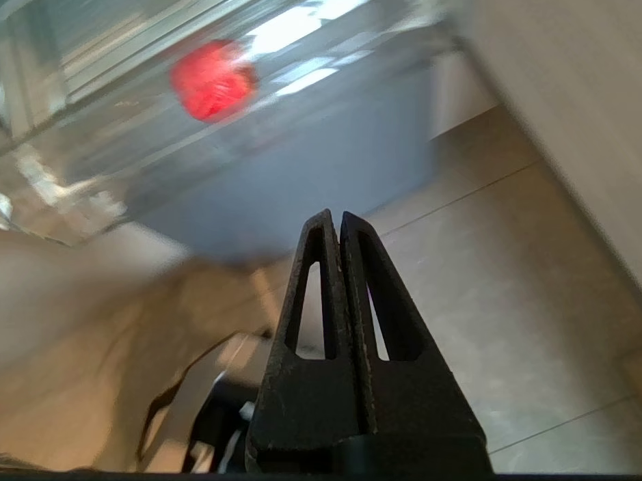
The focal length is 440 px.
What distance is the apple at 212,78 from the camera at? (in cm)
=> 41.1
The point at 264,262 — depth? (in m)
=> 1.242
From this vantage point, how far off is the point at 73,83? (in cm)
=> 55.6
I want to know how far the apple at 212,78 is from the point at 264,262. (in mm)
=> 859
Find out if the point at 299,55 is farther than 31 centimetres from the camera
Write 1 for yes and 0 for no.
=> 1
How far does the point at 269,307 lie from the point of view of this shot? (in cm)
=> 128.6
